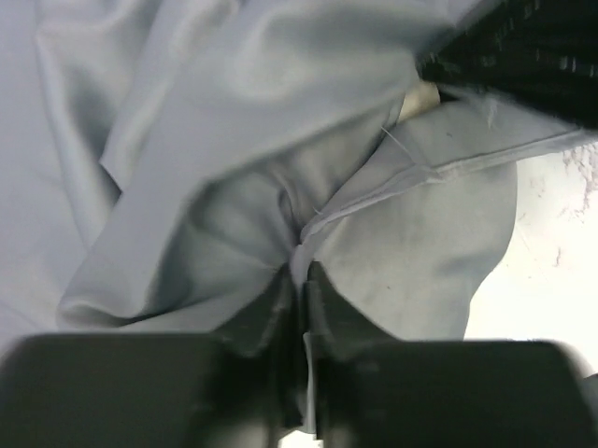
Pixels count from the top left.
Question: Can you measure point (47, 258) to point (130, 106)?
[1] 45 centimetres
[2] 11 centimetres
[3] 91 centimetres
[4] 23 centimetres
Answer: 2

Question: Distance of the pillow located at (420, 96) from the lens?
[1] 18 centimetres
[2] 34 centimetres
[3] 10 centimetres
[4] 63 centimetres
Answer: 1

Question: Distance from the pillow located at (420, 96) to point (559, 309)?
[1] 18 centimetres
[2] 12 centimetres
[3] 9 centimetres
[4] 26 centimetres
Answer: 1

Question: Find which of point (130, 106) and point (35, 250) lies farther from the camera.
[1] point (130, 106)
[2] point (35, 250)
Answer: 2

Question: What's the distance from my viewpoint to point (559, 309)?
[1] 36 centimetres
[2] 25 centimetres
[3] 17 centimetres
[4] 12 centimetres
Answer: 2

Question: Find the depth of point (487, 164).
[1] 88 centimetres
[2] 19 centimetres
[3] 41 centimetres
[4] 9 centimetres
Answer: 2

